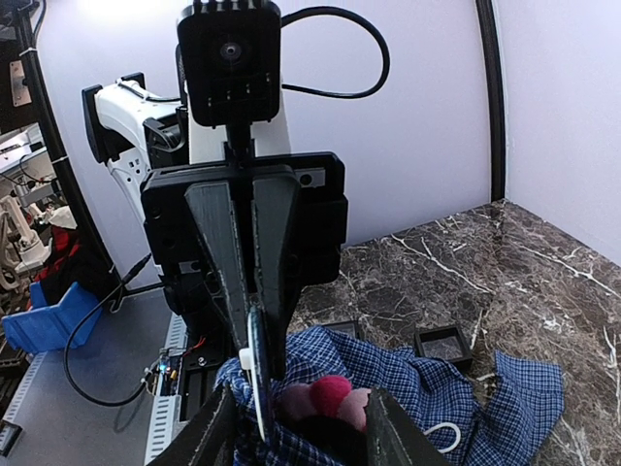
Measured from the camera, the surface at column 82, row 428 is 387 mm away.
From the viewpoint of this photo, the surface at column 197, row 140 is 155 mm away.
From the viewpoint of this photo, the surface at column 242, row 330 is 98 mm away.
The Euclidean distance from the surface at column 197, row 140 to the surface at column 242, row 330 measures 101 mm.
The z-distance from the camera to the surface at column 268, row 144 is 163 mm.
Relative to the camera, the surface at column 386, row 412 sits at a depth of 76 mm.
